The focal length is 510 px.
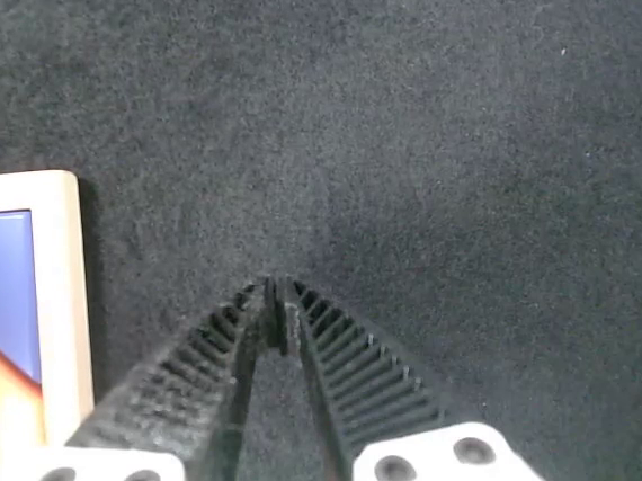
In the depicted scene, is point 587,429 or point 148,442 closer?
point 148,442

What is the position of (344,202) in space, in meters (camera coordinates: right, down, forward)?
(0.007, -0.011, 0.151)

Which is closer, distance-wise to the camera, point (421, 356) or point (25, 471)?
point (25, 471)

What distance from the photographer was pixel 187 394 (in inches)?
3.51

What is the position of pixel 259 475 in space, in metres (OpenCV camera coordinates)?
(-0.018, 0.069, 0.152)

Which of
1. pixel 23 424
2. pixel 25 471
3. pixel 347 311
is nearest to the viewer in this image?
pixel 25 471

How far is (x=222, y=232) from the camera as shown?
0.499ft

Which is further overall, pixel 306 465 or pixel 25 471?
pixel 306 465

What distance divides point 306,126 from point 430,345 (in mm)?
75

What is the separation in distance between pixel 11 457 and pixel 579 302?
0.168 m

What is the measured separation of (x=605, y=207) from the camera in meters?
0.149

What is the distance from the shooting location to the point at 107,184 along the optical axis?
0.154m

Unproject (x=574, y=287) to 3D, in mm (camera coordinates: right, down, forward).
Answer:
(75, 14, 149)

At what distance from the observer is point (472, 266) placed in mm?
150

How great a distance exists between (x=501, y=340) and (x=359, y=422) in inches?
3.19

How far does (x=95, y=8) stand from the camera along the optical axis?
15.5 cm

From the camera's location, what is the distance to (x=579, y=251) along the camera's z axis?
0.149 metres

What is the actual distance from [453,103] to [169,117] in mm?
85

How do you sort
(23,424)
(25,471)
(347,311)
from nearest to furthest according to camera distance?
1. (25,471)
2. (347,311)
3. (23,424)

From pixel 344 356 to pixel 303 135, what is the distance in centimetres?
7.6

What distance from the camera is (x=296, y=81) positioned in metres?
0.152

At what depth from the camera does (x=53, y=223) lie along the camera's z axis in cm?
14.8

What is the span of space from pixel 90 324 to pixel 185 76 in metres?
0.079
